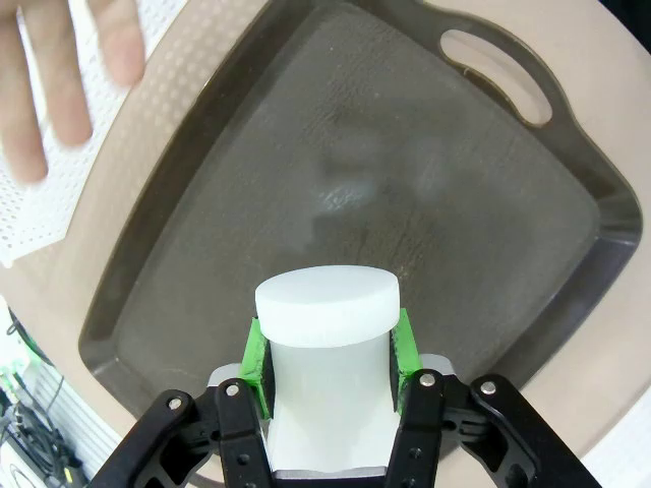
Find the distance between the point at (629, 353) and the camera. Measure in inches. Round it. Roughly 9 inches.
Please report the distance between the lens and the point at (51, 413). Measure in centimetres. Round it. Roughly 55 centimetres.
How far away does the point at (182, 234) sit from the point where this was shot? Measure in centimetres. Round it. Roughly 27 centimetres.
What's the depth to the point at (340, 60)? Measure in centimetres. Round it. Roughly 22 centimetres.
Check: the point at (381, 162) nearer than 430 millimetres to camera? Yes.
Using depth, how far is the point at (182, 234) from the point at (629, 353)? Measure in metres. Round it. Roughly 0.37 metres.
